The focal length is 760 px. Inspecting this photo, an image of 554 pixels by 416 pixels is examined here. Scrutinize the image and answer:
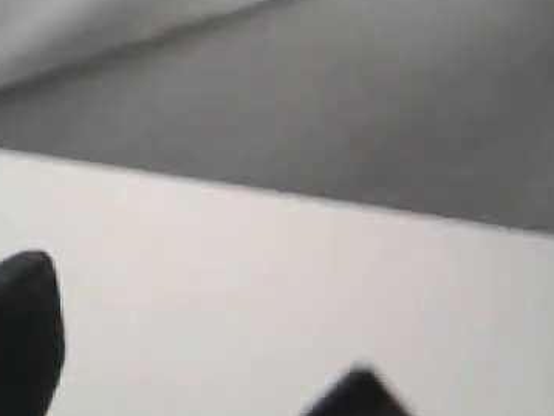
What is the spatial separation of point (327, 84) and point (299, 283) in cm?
37.8

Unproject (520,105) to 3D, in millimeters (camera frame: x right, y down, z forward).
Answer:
(243, -101, 743)

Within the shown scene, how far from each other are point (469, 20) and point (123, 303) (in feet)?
1.509

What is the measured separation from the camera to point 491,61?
0.724 m

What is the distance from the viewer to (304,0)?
730 millimetres

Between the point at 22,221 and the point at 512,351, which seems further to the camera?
the point at 22,221

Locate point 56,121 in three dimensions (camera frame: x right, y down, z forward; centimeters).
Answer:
(-23.7, -9.4, 83.6)

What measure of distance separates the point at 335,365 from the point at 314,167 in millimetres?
455

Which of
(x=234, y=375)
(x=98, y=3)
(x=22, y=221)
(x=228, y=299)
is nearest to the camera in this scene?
(x=234, y=375)

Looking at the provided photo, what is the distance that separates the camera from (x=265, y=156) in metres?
0.816

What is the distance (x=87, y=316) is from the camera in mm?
396

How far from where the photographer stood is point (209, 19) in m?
0.751

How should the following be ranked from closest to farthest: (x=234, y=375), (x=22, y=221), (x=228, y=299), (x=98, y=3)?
1. (x=234, y=375)
2. (x=228, y=299)
3. (x=22, y=221)
4. (x=98, y=3)

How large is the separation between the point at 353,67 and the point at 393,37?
0.165ft

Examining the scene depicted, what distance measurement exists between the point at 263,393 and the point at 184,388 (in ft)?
0.116

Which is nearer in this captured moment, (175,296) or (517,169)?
(175,296)

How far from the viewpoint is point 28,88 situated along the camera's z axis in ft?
2.695

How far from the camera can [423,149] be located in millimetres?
783

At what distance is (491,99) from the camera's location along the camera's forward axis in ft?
2.443

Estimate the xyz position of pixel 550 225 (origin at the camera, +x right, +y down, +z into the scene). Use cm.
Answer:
(28.8, 1.8, 79.5)

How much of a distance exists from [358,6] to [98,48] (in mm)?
268

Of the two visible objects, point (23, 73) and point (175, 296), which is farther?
point (23, 73)

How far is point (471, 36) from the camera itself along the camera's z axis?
71.5 cm
